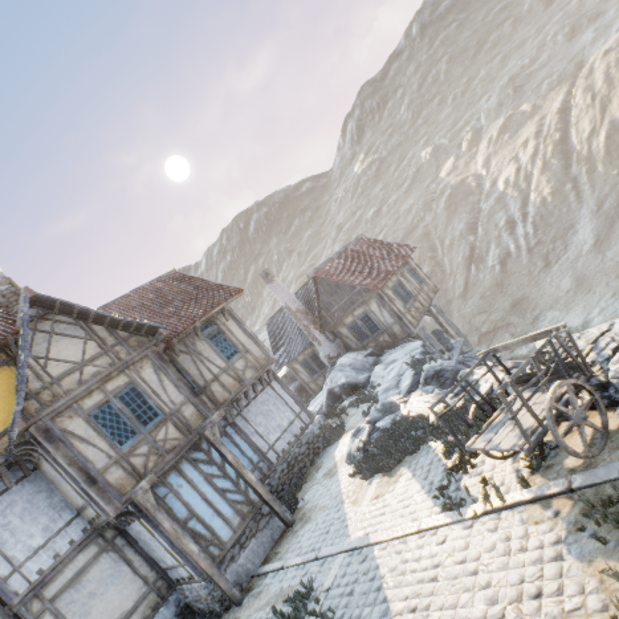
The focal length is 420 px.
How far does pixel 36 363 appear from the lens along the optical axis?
1103 cm

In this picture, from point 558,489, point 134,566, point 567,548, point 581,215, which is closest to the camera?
point 567,548

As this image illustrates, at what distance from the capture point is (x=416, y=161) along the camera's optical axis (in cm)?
8135

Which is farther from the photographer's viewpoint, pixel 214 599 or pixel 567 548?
pixel 214 599

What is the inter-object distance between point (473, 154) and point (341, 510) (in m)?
64.8

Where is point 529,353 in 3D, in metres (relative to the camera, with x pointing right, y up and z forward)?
(16.89, -3.55, 32.86)

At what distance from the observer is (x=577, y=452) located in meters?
6.07

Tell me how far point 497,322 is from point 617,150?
17919mm

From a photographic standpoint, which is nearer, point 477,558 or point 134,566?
point 477,558

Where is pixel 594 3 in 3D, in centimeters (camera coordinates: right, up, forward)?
(4001, 4250, 6565)

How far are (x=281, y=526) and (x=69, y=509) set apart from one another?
6215 millimetres

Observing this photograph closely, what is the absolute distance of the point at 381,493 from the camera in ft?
32.9

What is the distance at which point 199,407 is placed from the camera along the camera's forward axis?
12942 millimetres

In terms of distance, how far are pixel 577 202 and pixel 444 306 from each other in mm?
15017

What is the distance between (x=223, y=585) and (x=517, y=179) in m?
51.5

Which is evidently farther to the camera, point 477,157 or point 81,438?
point 477,157

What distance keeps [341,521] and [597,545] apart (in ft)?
21.1

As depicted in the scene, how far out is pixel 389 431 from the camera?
1204cm

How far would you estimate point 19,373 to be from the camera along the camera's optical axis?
11551 mm

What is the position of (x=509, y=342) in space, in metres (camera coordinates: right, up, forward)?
(3.56, -0.63, 7.63)

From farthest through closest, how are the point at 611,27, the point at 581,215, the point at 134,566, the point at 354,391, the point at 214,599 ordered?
the point at 611,27 > the point at 581,215 > the point at 354,391 > the point at 134,566 > the point at 214,599

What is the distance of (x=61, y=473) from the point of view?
10.6 metres

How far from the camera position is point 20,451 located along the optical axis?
34.4ft
